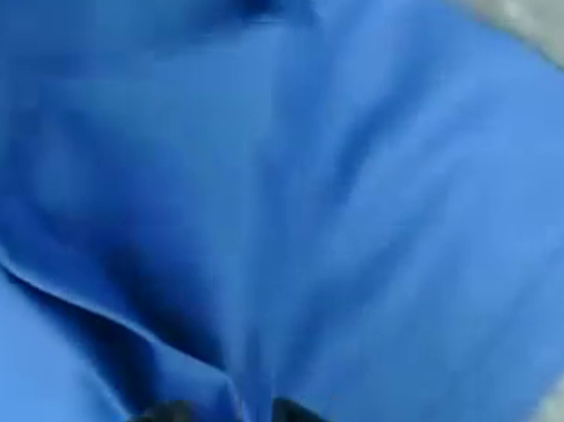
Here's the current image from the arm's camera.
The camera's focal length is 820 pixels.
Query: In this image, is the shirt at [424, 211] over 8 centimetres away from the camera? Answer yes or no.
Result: Yes.
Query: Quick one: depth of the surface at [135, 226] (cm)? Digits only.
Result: 18.5
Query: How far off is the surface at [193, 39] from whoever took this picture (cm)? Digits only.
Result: 18.5
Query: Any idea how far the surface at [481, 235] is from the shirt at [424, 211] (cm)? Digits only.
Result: 1.4
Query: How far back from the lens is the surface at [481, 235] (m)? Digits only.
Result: 0.193
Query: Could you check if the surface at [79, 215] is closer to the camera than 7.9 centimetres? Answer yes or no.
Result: No.
